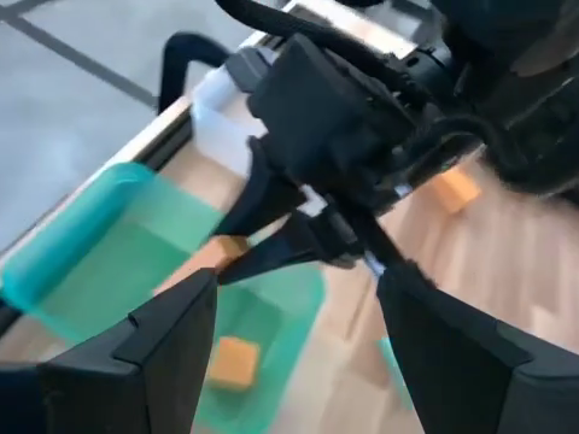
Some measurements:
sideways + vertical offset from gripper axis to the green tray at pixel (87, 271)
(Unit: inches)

The in-plane displacement from the gripper axis to the green tray at pixel (87, 271) amounts to 6.1 in left and 3.4 in down.

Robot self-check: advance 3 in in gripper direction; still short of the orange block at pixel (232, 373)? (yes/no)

Yes

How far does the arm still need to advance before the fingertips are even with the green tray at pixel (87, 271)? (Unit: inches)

Roughly 7.0 in ahead of the tips.

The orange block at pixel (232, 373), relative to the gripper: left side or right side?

Left, as far as I can tell.

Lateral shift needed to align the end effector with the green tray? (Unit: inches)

My estimate is 6.1 in left.

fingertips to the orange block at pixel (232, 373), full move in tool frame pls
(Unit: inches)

Go 1.5 in left, 5.3 in down and 4.8 in forward.

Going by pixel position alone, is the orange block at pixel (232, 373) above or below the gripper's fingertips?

In the picture, the orange block at pixel (232, 373) is below the gripper's fingertips.

